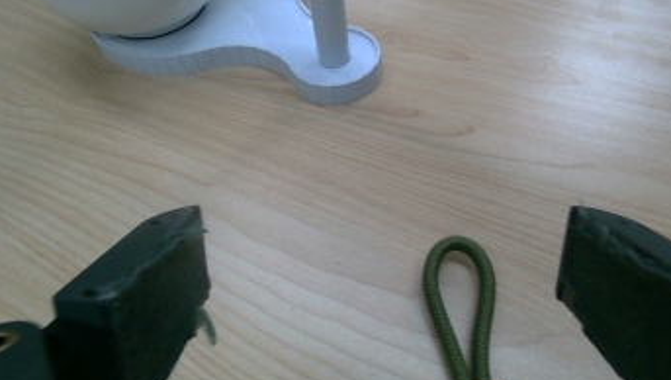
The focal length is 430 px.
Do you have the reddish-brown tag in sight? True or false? false
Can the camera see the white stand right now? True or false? true
